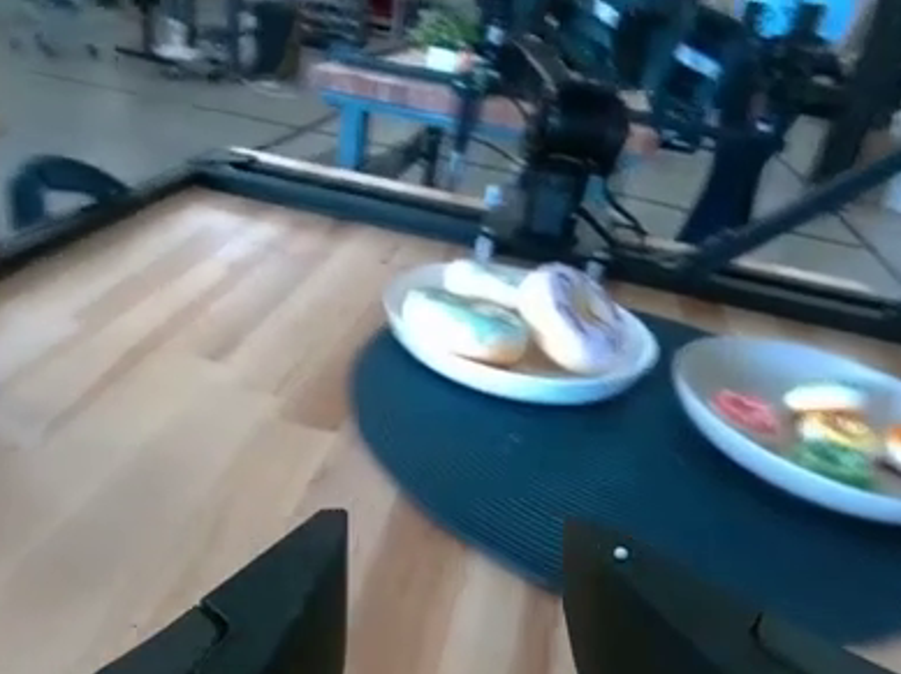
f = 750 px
fingertip-to-small donuts located at (x=832, y=431) distance	0.45 m.
fingertips → the large donuts located at (x=547, y=320)	0.43 m.
